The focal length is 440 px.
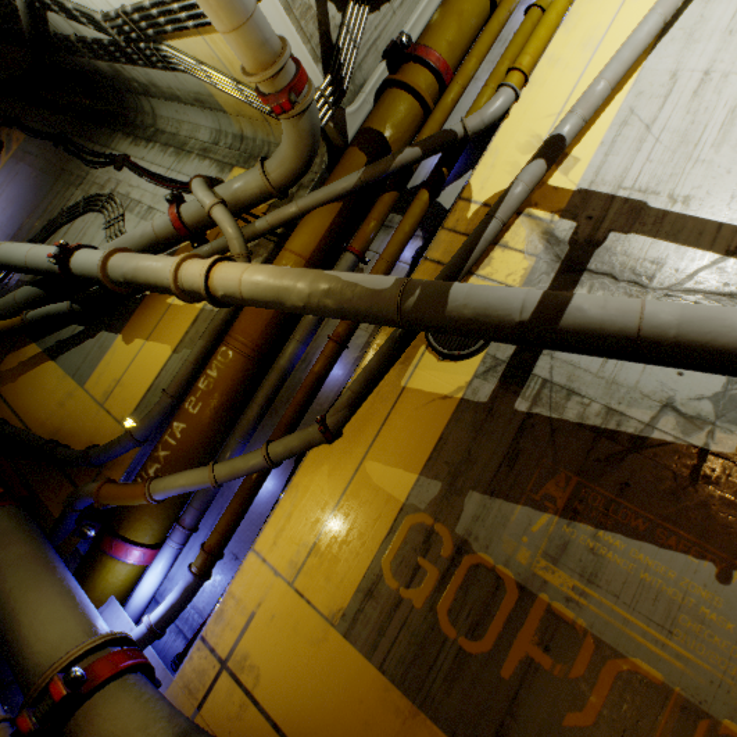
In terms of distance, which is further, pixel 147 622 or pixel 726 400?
pixel 147 622

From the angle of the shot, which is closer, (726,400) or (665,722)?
(665,722)

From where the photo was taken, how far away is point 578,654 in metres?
3.75

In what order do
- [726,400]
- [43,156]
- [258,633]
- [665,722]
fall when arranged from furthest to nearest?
[43,156] > [258,633] > [726,400] > [665,722]

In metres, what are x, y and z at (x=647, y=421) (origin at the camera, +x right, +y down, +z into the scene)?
(2.59, 0.48, 4.01)

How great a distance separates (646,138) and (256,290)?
189 inches

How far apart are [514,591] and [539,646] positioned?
1.42ft

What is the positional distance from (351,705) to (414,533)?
1.62 metres

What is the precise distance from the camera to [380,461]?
4.98 m

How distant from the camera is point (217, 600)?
581cm

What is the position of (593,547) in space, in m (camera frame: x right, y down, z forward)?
(1.99, 1.57, 3.91)

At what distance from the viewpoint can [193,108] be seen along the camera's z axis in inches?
324

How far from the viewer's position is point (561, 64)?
5602 mm

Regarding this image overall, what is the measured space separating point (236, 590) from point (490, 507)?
9.91ft

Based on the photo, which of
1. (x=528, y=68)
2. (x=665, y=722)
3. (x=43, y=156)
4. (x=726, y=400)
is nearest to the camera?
(x=665, y=722)

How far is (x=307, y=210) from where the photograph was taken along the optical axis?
624cm

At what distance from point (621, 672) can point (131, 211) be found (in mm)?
9888

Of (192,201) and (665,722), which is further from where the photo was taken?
(192,201)

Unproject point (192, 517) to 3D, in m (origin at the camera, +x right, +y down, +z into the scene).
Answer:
(-2.21, 1.86, 5.88)

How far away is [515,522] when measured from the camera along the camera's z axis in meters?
4.23

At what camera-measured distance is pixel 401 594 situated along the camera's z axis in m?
4.47

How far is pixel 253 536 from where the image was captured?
19.3 ft

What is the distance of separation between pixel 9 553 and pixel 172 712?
2.66 metres
